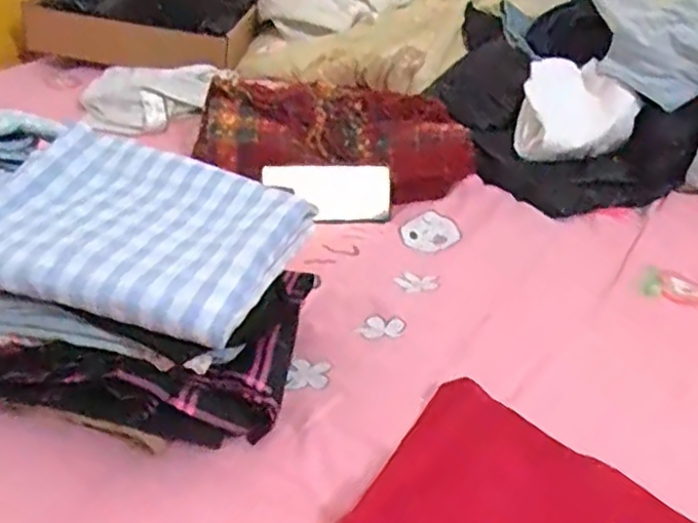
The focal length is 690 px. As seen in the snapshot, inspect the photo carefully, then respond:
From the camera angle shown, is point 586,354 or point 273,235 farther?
point 586,354

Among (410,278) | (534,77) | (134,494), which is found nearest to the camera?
(134,494)

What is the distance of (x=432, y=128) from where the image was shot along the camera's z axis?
2.862 ft

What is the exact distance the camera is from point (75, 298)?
0.461m

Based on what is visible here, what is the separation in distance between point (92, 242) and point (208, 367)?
123mm

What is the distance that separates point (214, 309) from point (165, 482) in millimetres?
132

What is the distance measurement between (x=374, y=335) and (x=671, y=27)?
641 mm

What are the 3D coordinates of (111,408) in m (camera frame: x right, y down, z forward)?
(-0.178, 0.110, 0.518)

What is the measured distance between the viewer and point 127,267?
1.554 ft

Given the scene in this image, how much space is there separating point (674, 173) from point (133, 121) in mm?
750

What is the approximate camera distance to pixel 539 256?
0.763 m

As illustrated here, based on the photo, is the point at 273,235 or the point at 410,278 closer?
the point at 273,235

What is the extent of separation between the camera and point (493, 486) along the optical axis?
464 mm

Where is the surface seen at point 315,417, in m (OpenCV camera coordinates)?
(-0.025, 0.118, 0.522)

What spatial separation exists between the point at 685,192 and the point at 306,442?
0.642 meters

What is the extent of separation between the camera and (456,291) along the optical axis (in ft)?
2.270

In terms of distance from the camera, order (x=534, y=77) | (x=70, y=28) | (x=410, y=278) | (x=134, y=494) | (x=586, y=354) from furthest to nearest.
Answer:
(x=70, y=28) → (x=534, y=77) → (x=410, y=278) → (x=586, y=354) → (x=134, y=494)

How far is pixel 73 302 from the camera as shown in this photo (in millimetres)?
462

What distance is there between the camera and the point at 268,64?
4.058 ft

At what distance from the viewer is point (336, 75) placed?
1124 mm

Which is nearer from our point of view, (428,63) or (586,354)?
(586,354)

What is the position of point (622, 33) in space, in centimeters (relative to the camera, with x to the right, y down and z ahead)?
(38.5, -32.1, 97.3)

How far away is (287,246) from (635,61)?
65.8 centimetres
